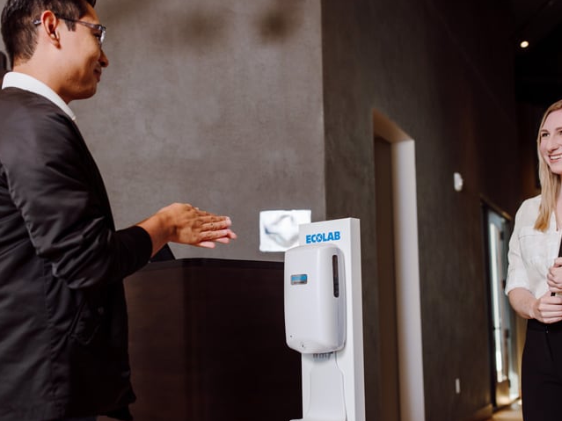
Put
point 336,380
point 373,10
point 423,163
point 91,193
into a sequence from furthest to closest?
1. point 423,163
2. point 373,10
3. point 336,380
4. point 91,193

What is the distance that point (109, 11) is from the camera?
149 inches

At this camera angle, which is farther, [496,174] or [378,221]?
[496,174]

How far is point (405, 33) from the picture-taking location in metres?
5.12

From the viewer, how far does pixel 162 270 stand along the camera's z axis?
250cm

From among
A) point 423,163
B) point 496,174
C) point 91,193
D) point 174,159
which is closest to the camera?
point 91,193

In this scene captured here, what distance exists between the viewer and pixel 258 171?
11.7 feet

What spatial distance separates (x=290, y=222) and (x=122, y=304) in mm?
2091

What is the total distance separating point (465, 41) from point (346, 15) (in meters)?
3.38

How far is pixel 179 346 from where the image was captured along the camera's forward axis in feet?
7.94

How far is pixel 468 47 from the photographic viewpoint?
7.16m

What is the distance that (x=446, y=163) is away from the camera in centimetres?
597

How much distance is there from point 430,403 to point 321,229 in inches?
119

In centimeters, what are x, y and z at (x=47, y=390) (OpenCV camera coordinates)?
(-39, 30, 126)

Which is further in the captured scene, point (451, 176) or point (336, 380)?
point (451, 176)

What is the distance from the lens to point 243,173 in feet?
11.8

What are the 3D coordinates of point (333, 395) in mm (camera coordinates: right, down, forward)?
(163, 571, 2346)

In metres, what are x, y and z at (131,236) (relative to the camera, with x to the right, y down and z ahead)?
(-0.27, 0.05, 1.38)

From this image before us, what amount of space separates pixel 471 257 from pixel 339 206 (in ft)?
11.4

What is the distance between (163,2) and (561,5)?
7888 millimetres

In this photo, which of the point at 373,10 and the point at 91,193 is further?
the point at 373,10

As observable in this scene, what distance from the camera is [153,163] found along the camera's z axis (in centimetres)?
367

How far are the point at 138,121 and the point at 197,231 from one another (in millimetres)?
2263
